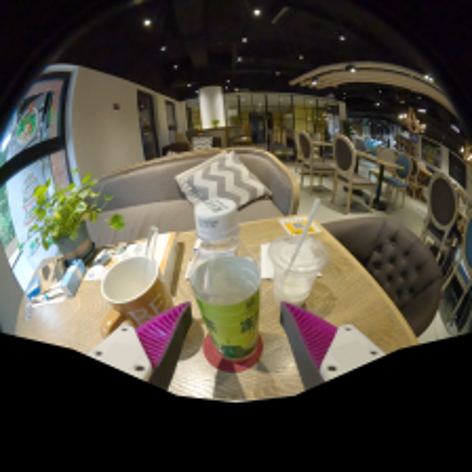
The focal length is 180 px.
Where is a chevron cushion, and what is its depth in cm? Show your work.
Position in the image: (224, 175)
Edge pixels: (192, 201), (248, 172)
Span in the image = √((248 − 192)² + (201 − 172)²) = 63 px
Real span ≈ 41.5 cm
Distance = focal length × real span / span in the image = 180 × 41.5 / 63 = 118.6 cm
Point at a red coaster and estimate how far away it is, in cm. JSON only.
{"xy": [209, 350], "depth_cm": 23.5}
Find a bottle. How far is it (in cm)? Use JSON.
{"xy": [224, 279], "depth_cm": 12.5}
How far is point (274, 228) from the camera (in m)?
0.513
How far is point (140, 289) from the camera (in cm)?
23.5
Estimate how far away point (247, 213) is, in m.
1.076
